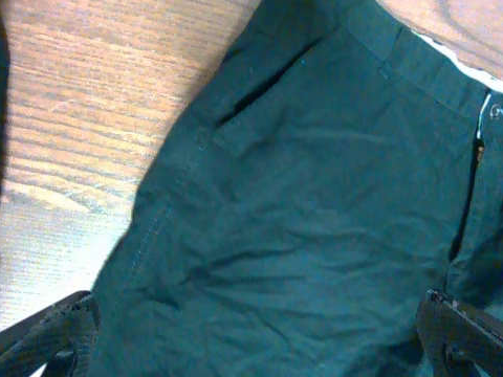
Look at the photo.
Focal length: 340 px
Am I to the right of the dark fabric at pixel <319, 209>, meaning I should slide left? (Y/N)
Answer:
N
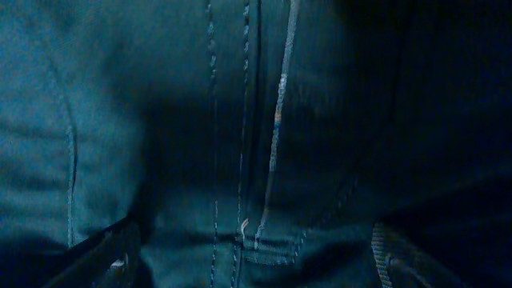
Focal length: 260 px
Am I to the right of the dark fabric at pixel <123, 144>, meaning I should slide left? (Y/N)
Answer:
Y
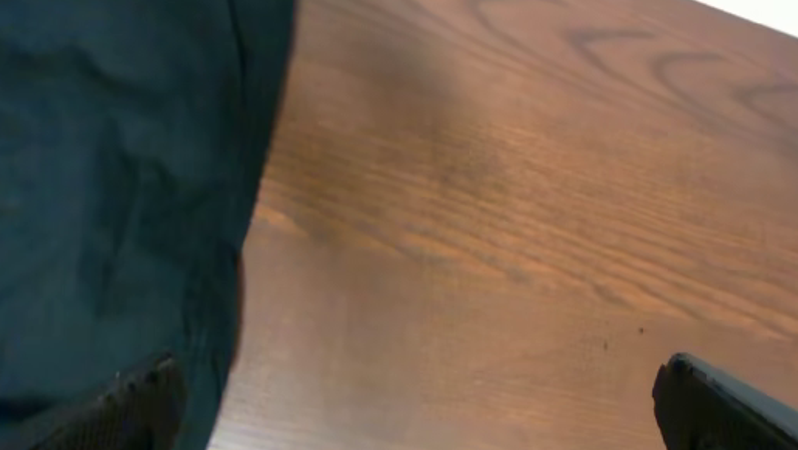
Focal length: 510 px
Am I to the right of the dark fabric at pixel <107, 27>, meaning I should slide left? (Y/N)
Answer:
Y
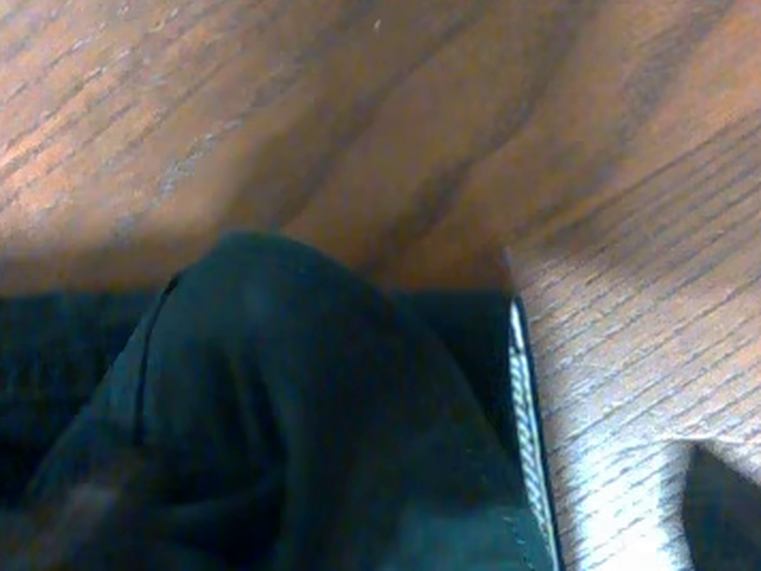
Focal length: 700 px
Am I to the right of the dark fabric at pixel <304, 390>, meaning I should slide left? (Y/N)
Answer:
Y
